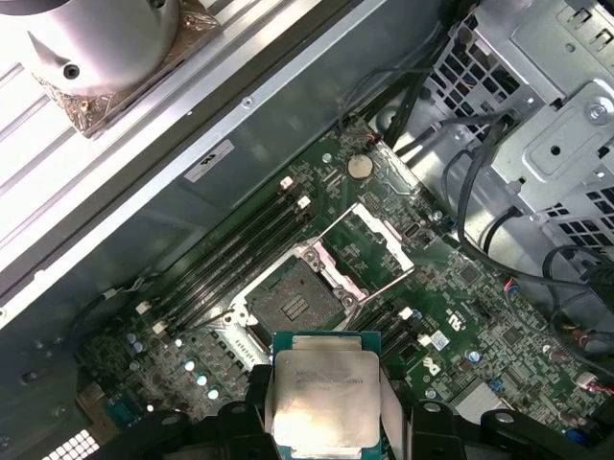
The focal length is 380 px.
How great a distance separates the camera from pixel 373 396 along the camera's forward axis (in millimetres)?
153

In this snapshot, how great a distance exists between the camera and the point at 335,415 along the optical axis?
0.501ft

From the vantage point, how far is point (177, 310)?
0.987 ft

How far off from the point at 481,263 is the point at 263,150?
0.194 m

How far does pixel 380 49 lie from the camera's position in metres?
0.250

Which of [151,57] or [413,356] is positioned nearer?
[413,356]

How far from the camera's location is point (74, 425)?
10.19 inches

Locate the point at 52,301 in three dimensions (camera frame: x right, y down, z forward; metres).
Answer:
(-0.138, 0.037, 0.205)

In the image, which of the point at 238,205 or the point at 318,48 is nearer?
the point at 318,48

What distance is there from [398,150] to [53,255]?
26.2 cm

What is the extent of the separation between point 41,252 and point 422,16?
26.4cm

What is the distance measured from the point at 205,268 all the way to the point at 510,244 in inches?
9.97

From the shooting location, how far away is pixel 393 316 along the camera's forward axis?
296 mm

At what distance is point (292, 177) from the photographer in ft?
1.024

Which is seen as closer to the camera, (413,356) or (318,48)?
(318,48)

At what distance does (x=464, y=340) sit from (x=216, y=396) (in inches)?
7.85

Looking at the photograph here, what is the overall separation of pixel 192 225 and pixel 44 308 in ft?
0.336

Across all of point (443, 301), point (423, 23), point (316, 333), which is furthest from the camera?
point (443, 301)

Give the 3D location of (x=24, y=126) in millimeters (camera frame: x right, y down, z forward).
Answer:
(-259, -99, 348)

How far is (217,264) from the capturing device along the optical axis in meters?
0.306

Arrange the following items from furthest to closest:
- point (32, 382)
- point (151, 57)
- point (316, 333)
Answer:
point (151, 57) > point (32, 382) > point (316, 333)

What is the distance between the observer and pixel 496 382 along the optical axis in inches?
11.63

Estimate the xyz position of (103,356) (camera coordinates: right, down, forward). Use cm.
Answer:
(-16.3, 9.8, 30.5)
